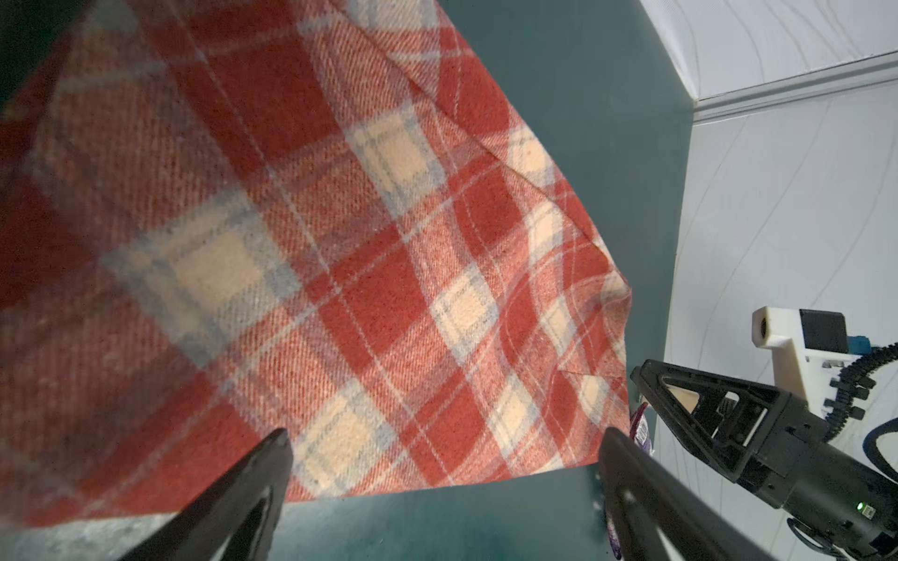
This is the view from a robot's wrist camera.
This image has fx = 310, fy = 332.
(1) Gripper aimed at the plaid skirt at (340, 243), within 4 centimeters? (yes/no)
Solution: No
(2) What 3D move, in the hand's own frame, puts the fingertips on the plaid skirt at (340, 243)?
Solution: 4.9 centimeters to the left, then 3.1 centimeters up, then 8.3 centimeters forward
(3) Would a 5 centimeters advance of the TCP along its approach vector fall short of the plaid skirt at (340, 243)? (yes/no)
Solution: Yes
